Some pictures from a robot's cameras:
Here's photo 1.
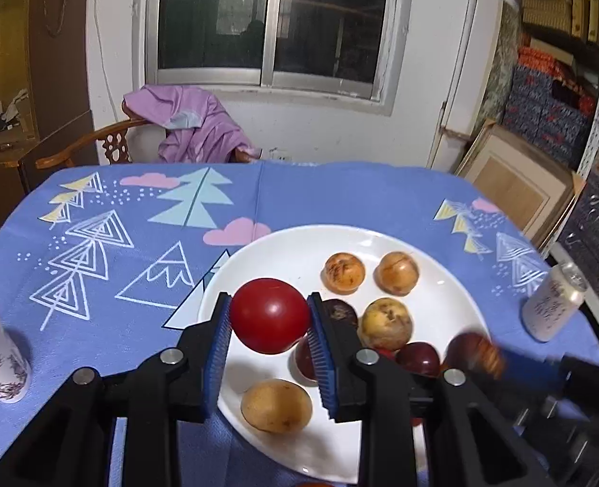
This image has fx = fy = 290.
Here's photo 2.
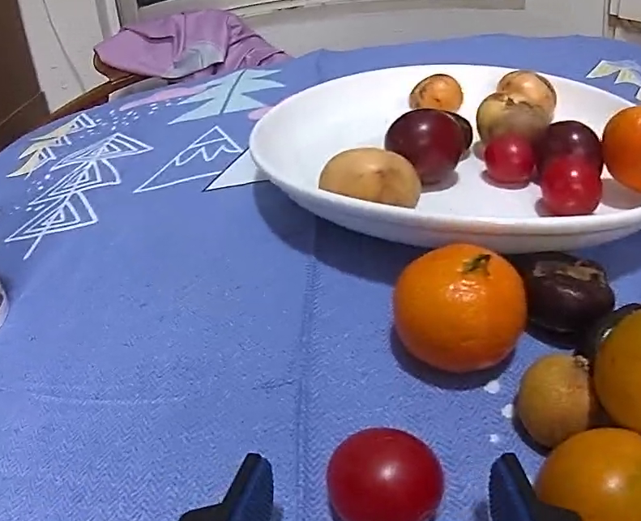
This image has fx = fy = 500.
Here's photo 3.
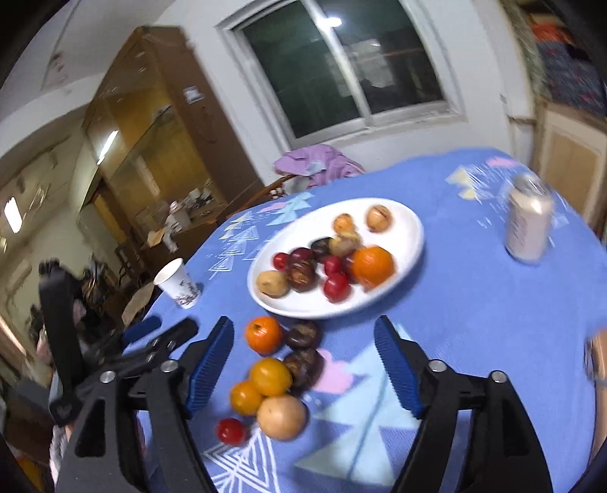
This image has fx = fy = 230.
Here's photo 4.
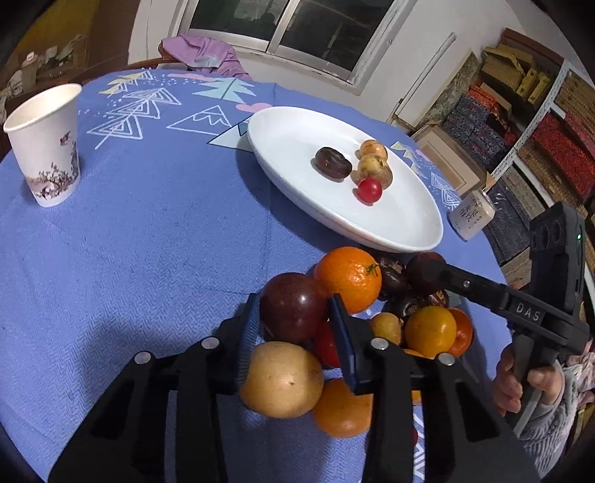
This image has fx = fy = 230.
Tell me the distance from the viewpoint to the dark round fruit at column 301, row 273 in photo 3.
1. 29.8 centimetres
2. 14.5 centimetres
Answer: 1.
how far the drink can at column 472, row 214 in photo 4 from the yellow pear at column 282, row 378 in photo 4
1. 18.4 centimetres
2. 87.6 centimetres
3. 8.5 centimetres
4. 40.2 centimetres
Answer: 4.
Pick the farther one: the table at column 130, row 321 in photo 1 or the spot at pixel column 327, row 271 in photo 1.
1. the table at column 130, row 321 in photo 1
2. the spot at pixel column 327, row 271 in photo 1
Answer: 2.
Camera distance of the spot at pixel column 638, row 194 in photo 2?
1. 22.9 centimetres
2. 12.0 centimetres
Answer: 1.
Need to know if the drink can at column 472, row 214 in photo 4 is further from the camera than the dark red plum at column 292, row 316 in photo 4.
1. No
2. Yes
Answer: 2.
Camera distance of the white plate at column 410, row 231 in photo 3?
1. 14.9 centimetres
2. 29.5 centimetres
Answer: 2.
